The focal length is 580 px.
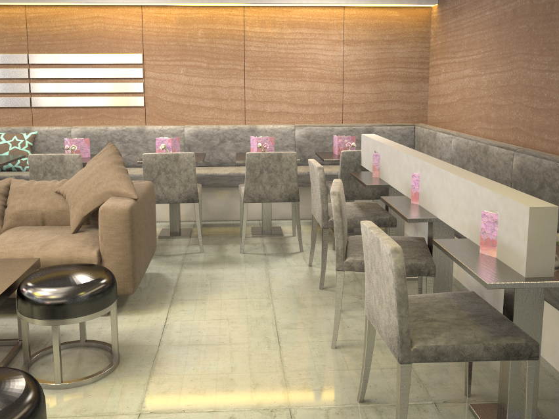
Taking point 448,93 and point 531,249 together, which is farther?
point 448,93

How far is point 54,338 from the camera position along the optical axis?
8.00 feet

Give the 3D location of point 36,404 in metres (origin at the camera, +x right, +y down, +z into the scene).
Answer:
(-0.67, 0.54, 1.64)

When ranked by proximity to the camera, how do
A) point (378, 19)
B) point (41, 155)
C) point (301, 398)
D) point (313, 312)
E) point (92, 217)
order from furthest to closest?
point (378, 19) > point (41, 155) > point (92, 217) > point (313, 312) > point (301, 398)

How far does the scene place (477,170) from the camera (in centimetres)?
418

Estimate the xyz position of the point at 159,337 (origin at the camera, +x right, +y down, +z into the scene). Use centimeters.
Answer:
(-60, 64, 297)

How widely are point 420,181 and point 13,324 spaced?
2258 mm

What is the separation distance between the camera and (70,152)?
15.1 ft

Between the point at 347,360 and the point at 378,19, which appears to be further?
the point at 378,19

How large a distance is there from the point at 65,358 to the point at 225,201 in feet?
8.97

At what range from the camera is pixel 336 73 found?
5.60 metres

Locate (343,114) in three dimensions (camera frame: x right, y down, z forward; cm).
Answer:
(63, -94, 570)

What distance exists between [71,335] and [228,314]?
32.5 inches

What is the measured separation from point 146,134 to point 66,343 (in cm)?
291

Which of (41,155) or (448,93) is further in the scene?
(448,93)

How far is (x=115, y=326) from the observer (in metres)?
2.65

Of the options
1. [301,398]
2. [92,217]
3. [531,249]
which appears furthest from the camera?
[92,217]

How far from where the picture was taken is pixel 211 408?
2355mm

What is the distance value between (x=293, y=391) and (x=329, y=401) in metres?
0.16

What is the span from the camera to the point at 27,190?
3.53 m

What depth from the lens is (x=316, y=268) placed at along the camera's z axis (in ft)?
13.2

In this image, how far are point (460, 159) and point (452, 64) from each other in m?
1.05

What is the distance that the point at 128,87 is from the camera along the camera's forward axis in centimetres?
547
